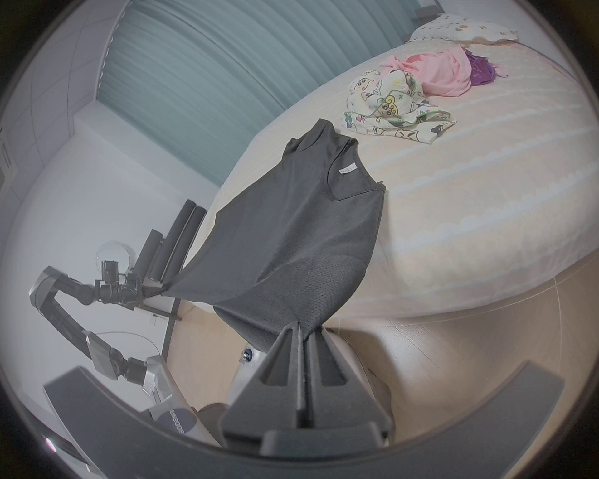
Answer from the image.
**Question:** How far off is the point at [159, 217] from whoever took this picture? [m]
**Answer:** 1.75 m

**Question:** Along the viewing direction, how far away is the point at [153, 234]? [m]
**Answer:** 1.62 m

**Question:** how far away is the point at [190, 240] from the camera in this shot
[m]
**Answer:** 1.90 m

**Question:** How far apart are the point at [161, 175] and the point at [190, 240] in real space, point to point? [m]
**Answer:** 1.05 m

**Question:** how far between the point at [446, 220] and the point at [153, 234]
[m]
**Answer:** 2.49 m

